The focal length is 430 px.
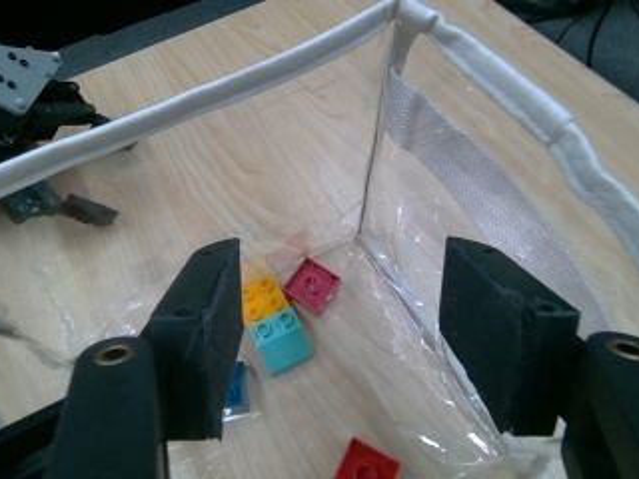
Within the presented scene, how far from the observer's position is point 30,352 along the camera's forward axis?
0.308 meters

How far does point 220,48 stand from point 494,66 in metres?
0.391

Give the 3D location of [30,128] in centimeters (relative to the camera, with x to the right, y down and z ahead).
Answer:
(-22.8, -8.8, 33.2)

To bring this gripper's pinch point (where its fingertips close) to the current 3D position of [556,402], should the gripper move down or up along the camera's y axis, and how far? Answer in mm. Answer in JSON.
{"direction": "down", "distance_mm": 19}

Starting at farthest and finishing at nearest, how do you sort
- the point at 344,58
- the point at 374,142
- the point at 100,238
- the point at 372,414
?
the point at 344,58, the point at 100,238, the point at 372,414, the point at 374,142

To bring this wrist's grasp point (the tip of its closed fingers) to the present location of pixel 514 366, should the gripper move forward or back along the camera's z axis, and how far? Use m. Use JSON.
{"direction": "back", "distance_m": 0.038}

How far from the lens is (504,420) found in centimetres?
7.8

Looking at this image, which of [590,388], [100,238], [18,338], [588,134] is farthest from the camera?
[588,134]

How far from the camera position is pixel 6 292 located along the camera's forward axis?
0.331 m

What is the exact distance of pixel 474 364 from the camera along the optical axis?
0.088 metres

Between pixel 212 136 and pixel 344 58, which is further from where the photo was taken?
pixel 344 58

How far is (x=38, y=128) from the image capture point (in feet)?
1.113

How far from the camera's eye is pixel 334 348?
30.8cm

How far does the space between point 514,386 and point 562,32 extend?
1775 millimetres

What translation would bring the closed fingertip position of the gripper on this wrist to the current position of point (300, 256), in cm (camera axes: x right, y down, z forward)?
(-2.0, 0.5, 23.1)

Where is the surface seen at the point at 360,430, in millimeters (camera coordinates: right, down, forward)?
(26, 124, 282)

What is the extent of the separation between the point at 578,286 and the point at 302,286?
189 mm

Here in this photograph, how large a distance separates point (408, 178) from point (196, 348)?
0.333 metres

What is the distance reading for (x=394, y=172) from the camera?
382 millimetres

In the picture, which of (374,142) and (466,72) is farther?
(374,142)

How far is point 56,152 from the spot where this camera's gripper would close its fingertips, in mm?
96

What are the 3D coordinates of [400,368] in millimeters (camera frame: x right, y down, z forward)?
(56, 89, 301)

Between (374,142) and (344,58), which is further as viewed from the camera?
(344,58)

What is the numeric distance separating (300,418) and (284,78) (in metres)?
0.220

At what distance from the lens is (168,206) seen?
36.8 centimetres

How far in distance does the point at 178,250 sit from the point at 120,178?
0.099 meters

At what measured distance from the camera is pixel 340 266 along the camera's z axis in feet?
1.113
